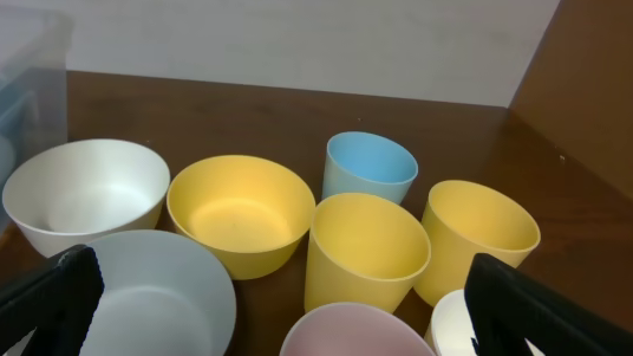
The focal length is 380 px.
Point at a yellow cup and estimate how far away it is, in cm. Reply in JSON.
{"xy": [369, 253], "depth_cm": 28.4}
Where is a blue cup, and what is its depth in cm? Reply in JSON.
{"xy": [371, 166], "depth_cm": 35.2}
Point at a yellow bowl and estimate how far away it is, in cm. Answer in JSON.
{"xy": [240, 201], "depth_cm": 36.6}
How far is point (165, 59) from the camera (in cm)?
57.7
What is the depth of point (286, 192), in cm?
34.9
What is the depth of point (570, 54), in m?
0.564
